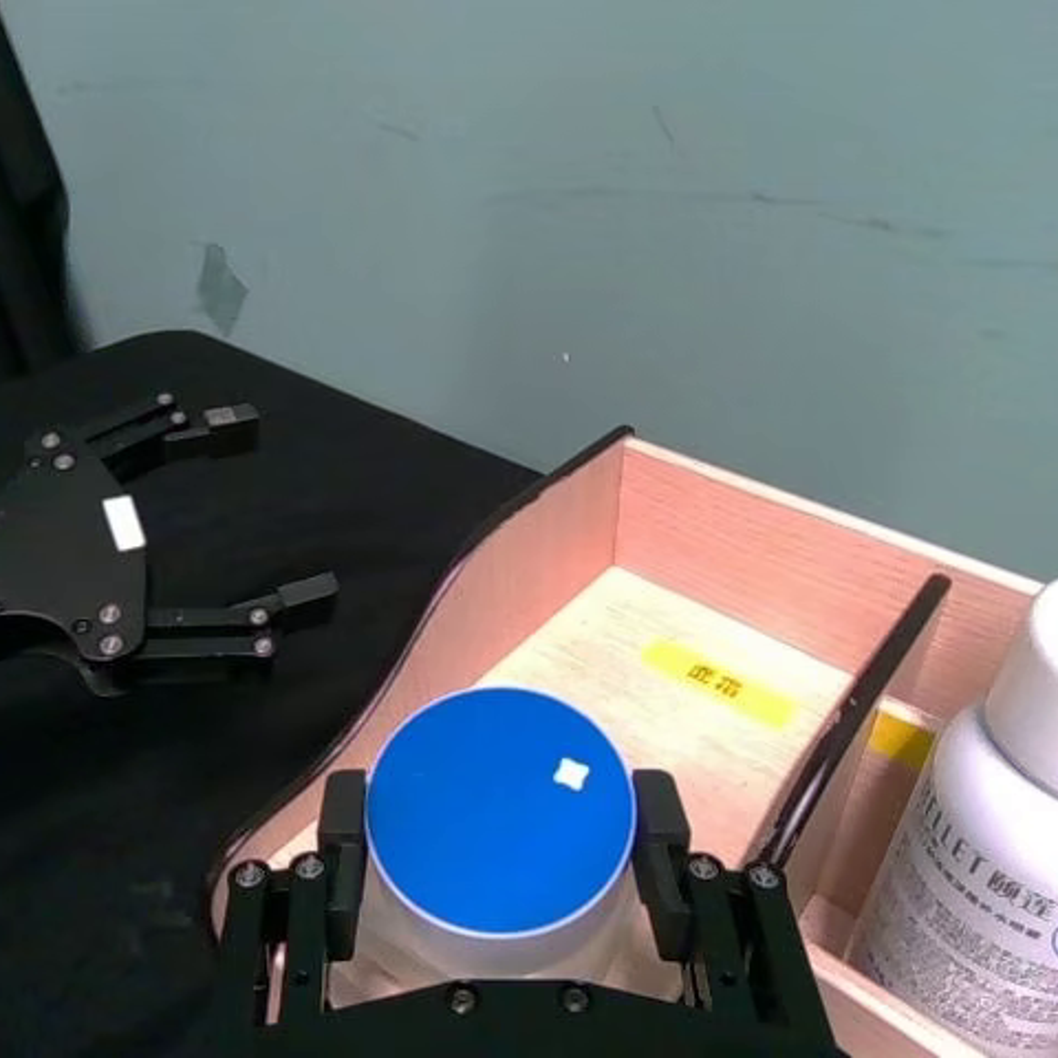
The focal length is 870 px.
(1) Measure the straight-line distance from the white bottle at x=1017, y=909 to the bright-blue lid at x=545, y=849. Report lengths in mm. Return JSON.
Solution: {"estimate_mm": 83}
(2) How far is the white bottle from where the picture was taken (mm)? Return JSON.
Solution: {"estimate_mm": 148}
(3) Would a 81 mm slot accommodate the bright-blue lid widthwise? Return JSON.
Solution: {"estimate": true}
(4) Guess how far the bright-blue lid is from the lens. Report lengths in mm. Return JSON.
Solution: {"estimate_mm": 145}
